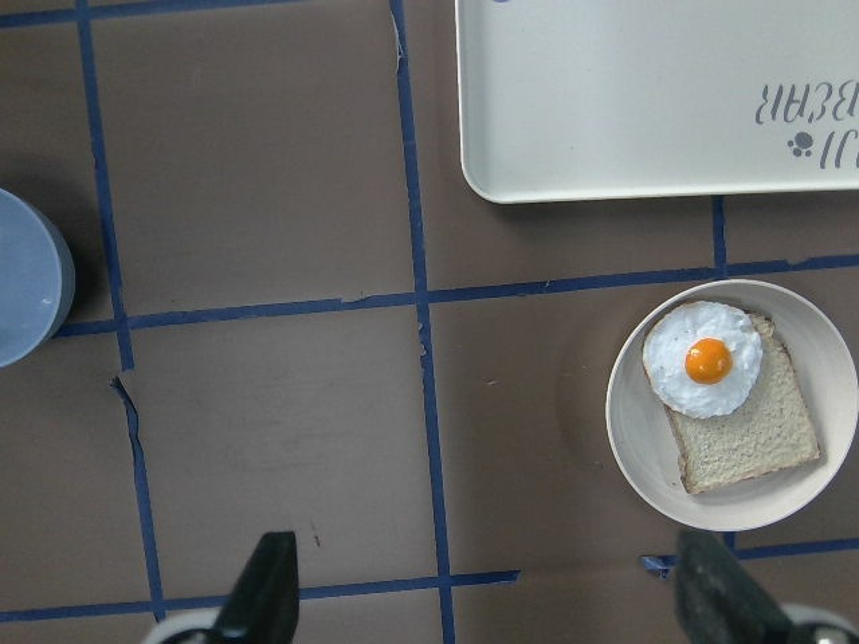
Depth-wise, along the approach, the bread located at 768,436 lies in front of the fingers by 326 millimetres.
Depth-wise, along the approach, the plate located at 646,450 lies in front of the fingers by 333 millimetres.
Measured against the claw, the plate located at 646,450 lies right.
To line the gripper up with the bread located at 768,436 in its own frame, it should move 249 millimetres to the right and 68 millimetres down.
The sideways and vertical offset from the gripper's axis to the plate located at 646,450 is 156 millimetres to the right and 81 millimetres down.
